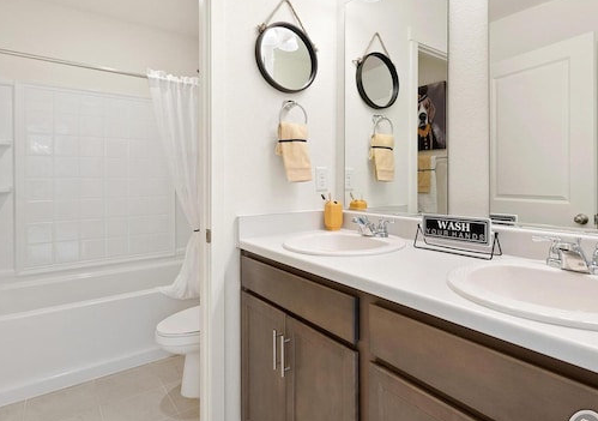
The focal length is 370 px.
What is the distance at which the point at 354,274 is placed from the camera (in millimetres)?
998

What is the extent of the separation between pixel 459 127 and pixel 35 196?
2.75 meters

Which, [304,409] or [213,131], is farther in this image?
[213,131]

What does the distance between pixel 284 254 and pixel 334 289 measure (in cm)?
26

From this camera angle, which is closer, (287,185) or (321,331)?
(321,331)

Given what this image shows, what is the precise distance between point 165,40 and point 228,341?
258 centimetres

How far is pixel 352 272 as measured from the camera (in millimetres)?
1010

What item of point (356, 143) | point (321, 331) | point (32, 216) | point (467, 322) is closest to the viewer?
point (467, 322)

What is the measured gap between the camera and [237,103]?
1.59m

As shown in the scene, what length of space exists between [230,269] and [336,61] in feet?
3.79

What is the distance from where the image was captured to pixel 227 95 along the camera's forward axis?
155 cm

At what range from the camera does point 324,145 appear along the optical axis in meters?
1.84

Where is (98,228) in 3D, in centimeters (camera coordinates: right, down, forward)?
(-149, 14, 291)

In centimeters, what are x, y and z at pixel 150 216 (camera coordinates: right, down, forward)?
(-119, 5, 309)

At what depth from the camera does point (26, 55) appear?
7.65ft

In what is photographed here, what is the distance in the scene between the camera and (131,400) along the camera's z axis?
200 centimetres

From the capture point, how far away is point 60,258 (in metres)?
2.77

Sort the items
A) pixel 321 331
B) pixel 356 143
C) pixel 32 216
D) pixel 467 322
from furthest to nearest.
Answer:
pixel 32 216 > pixel 356 143 > pixel 321 331 > pixel 467 322

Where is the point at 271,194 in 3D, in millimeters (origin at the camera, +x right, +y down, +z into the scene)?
(-119, -70, 1691)

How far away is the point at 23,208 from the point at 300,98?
2.10 meters

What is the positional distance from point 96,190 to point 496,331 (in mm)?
2939

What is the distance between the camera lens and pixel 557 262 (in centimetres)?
99

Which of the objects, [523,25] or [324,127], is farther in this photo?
[324,127]
